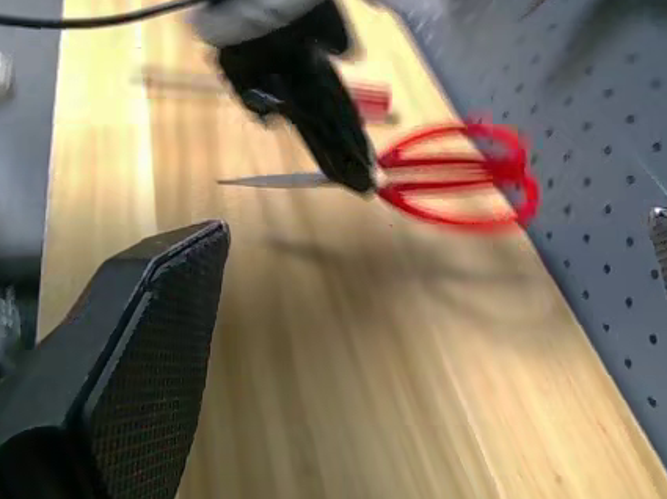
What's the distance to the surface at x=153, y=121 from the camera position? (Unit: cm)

39.4

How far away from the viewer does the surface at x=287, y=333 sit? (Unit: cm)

31.1

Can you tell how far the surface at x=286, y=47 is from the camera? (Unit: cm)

25.5

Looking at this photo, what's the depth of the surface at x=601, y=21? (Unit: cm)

33.7

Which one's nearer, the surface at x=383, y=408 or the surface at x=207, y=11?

surface at x=207, y=11

